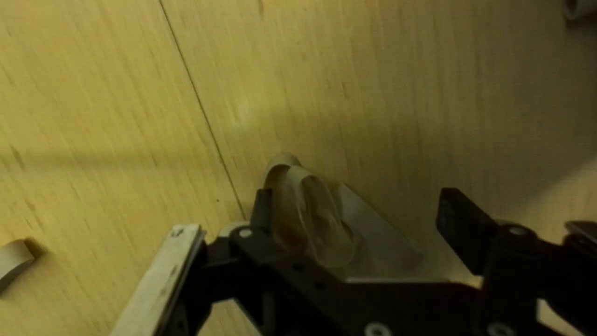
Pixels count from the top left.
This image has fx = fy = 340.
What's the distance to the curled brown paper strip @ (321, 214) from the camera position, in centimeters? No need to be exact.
~17 centimeters

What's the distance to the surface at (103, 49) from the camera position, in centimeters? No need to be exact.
~15 centimeters

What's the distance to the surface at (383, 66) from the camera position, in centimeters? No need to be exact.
~15 centimeters

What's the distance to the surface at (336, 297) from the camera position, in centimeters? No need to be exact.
~8 centimeters

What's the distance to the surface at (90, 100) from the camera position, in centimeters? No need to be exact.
~16 centimeters

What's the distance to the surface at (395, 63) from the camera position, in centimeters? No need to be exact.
~15 centimeters

